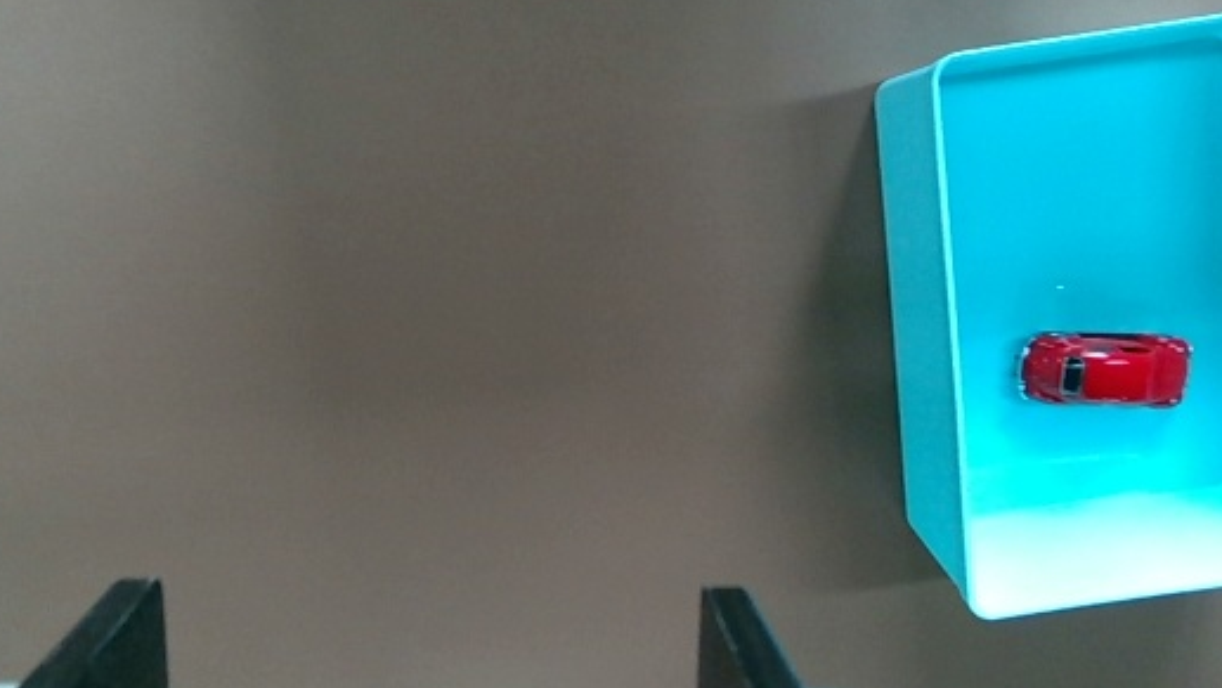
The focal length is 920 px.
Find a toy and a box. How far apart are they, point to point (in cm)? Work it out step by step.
Toy: pixel (1102, 370), depth ≈ 55.7 cm
Box: pixel (913, 346), depth ≈ 55.3 cm
Offset in the image plane ≈ 12.0 cm
Depth offset = 55.7 − 55.3 = 0.4 cm
Distance = √(offset in the image plane² + depth offset²) = √(12.0² + 0.4²) = 12.0 cm
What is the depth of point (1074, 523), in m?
0.59
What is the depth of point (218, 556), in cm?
60.8
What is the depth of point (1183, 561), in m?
0.53
